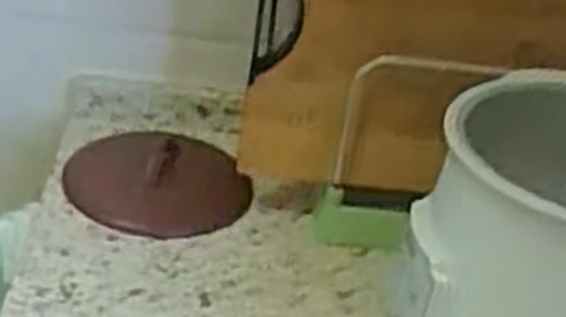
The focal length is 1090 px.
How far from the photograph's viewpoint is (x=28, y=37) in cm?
108.5

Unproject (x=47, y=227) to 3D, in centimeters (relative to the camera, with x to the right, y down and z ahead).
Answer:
(-19.9, 5.8, 90.2)

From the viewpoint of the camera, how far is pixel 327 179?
94.9 cm

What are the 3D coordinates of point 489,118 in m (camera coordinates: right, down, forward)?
(0.146, -0.029, 0.801)

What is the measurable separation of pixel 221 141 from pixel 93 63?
15.1 centimetres

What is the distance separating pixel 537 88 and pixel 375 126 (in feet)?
0.503

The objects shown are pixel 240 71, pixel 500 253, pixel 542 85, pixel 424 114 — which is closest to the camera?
pixel 500 253

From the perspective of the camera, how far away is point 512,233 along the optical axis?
0.676 metres

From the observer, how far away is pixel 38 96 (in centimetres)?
111.9

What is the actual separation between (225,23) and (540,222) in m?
0.435

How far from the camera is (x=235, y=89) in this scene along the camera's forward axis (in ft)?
3.536

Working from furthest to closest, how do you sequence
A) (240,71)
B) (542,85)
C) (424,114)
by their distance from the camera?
(240,71), (424,114), (542,85)

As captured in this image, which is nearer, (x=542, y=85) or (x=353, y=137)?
(x=542, y=85)

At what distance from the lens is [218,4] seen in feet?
3.257

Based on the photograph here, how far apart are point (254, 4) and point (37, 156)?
339 mm

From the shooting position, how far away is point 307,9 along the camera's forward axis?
94.6 centimetres

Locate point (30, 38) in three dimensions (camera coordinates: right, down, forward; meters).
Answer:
(-0.256, -0.122, 1.087)

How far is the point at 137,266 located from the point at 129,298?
0.125ft

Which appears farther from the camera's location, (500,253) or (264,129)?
(264,129)

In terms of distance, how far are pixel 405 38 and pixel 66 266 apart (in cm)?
36.6

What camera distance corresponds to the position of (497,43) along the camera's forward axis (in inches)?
39.12

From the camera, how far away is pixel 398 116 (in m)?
0.901
